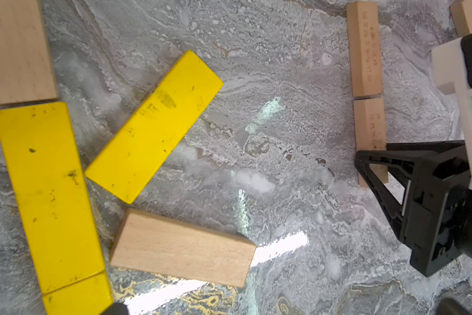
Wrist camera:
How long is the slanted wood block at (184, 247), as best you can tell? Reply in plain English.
The length of the slanted wood block at (184, 247) is about 89 millimeters.
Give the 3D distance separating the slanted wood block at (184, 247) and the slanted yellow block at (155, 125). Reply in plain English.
From the slanted wood block at (184, 247) to the slanted yellow block at (155, 125) it is 74 millimeters.
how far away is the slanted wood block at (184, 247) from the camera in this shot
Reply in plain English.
By my estimate, the slanted wood block at (184, 247) is 198 millimeters from the camera.
